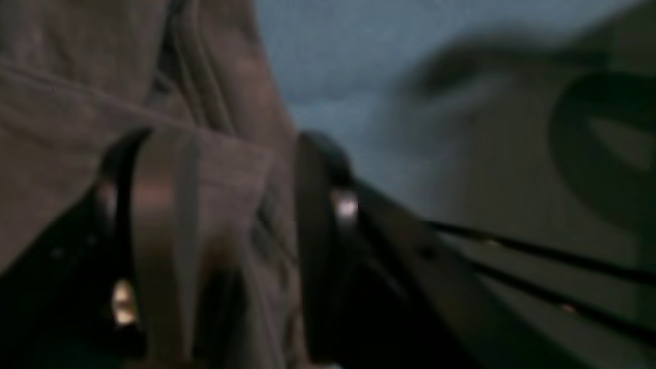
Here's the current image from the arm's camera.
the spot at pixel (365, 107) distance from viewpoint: 18.7 cm
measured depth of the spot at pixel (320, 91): 18.7 cm
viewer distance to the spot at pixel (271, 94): 18.6 cm
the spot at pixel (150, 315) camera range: 8.5 cm
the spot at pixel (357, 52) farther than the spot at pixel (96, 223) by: 10.7 cm
